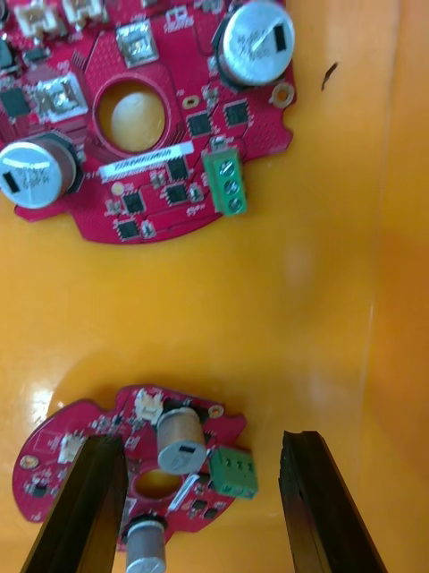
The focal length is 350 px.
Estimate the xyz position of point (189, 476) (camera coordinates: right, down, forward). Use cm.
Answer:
(-0.7, 8.1, 14.2)

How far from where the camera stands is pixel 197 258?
118 millimetres

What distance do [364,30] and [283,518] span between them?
0.625 ft

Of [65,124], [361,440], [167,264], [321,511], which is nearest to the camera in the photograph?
[321,511]

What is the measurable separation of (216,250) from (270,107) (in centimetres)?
4.5

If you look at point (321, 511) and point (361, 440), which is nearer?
point (321, 511)

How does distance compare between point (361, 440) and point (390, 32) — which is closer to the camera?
point (390, 32)

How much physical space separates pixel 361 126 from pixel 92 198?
0.08 m

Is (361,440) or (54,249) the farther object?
(361,440)

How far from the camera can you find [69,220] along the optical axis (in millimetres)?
112

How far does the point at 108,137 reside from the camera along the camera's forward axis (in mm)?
101

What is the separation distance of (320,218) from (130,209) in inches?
2.41

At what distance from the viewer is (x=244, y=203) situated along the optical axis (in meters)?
0.10

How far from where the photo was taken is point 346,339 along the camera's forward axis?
5.13 inches

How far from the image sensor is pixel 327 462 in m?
0.09

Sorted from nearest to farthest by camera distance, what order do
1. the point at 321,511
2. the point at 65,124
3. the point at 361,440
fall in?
1. the point at 321,511
2. the point at 65,124
3. the point at 361,440

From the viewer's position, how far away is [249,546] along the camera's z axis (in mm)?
162

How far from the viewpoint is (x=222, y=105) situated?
0.10 m

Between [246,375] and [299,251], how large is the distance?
0.05 meters

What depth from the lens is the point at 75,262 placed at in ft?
0.38

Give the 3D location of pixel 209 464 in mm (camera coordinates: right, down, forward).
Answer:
(1, 74, 138)

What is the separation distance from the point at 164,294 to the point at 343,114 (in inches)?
3.15

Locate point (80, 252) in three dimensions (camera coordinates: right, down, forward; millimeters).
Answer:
(-41, -8, 116)
